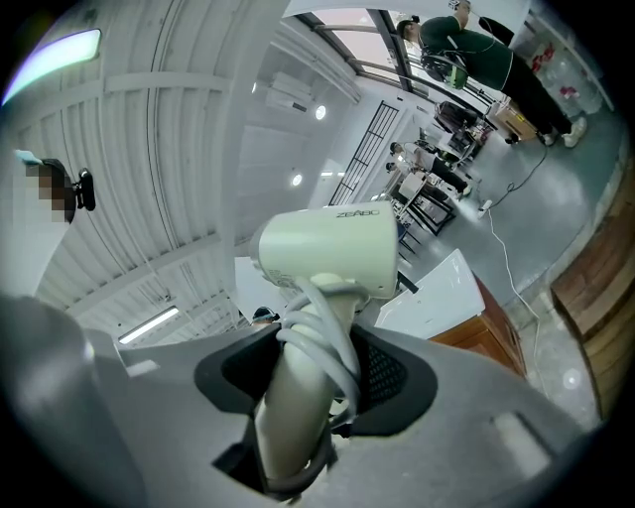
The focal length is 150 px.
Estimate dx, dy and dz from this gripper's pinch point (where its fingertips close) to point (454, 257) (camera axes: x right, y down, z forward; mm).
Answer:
(661, -21, 442)

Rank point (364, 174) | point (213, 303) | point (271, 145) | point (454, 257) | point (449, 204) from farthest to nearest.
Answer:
point (364, 174), point (271, 145), point (213, 303), point (449, 204), point (454, 257)

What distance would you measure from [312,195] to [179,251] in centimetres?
742.6

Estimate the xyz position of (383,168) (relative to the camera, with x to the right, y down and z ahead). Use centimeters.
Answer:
(269.8, -323.8, 515.1)

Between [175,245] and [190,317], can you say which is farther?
[190,317]

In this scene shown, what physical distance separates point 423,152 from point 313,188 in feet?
21.607

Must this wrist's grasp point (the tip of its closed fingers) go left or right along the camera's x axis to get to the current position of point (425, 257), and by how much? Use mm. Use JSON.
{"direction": "right", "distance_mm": 1715}

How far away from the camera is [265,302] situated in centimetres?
356.1

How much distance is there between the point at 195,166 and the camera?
120.4 cm

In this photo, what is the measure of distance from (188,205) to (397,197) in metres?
3.986

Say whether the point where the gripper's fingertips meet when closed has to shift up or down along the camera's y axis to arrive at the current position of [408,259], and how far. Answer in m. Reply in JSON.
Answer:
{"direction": "down", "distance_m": 0.122}

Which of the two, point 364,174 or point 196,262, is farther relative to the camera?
point 364,174

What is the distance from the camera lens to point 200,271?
2250mm

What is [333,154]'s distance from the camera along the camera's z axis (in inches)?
240.95

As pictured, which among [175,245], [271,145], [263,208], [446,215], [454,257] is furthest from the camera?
[263,208]

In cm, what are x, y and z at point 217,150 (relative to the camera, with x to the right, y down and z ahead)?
(-93.8, -97.3, 114.2)

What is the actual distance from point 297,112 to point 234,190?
482.0 centimetres

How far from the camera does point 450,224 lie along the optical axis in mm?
1806

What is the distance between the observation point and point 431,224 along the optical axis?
2717 mm

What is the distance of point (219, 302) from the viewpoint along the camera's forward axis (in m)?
3.064

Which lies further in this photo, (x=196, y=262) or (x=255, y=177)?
(x=255, y=177)

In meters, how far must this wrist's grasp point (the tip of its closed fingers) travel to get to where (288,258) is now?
0.049

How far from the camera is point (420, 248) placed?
2.484 metres

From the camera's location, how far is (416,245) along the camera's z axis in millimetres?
2820

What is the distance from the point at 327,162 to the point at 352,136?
169.2 cm

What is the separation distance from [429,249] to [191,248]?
3.545 meters

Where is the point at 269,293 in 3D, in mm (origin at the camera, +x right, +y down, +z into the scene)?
(-1230, 1157, 3897)
